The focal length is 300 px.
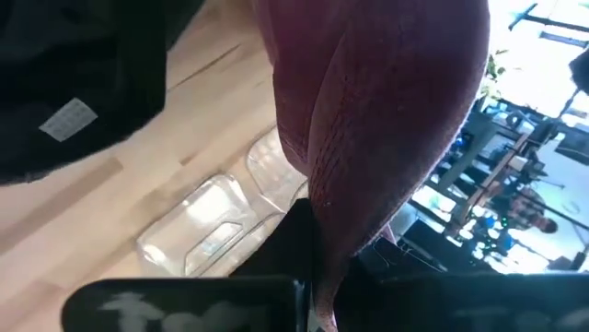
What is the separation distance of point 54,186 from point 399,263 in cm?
29.7

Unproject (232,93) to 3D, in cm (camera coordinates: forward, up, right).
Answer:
(33.2, 7.9, -6.7)

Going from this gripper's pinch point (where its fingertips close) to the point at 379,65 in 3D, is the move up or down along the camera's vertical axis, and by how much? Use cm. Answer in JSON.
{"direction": "up", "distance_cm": 4.3}

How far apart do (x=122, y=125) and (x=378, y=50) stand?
0.184 m

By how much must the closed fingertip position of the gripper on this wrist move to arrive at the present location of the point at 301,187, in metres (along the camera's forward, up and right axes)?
(0.428, -0.022, 0.004)

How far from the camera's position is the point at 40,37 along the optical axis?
18.3cm

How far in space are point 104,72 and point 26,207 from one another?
0.141m

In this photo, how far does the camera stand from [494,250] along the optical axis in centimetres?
355.6

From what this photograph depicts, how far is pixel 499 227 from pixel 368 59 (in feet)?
13.996

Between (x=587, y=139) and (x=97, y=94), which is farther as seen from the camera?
(x=587, y=139)

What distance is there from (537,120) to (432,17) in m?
4.378

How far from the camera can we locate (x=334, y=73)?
0.283ft

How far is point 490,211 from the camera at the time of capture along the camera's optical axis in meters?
3.523

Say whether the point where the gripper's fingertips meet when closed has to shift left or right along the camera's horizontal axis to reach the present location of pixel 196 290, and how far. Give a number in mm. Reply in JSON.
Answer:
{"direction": "left", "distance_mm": 22}

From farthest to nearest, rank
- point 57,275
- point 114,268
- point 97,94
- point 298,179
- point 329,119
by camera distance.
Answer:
1. point 298,179
2. point 114,268
3. point 57,275
4. point 97,94
5. point 329,119

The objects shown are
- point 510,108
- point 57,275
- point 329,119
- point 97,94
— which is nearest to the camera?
point 329,119

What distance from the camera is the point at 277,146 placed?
0.433 metres

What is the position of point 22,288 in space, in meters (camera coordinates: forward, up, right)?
(0.282, -0.117, -0.257)

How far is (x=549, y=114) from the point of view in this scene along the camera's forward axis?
3.373m

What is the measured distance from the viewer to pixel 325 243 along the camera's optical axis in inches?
3.19

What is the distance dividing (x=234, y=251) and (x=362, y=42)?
46.7cm

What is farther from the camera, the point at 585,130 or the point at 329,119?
the point at 585,130

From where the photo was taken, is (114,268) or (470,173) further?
(470,173)

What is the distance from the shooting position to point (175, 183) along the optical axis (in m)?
0.341

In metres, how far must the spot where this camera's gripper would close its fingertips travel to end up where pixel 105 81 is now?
0.192

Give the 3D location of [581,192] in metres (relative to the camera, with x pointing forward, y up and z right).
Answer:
(3.190, -0.292, 3.104)

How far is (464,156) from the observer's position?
141.87 inches
